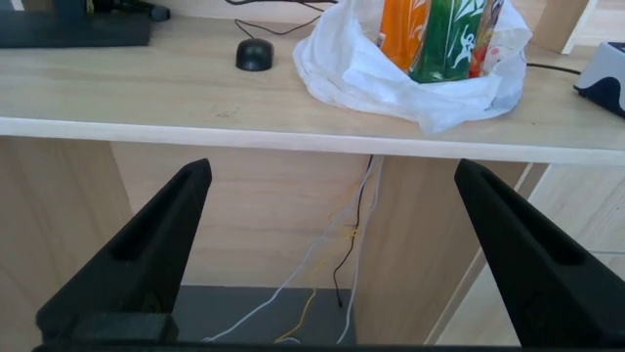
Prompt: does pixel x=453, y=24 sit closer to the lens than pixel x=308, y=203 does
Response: yep

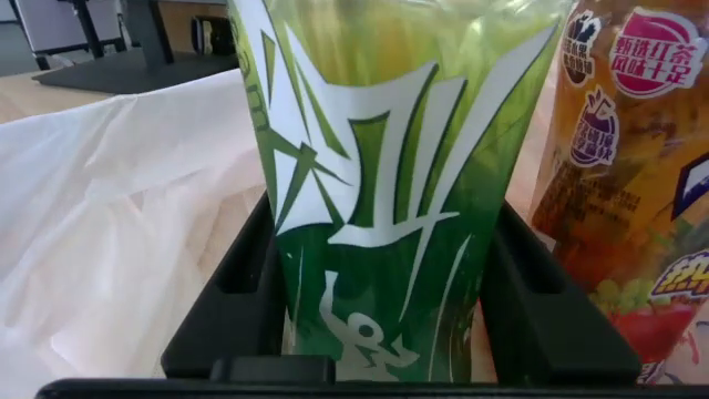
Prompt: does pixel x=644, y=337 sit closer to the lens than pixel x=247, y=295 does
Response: nope

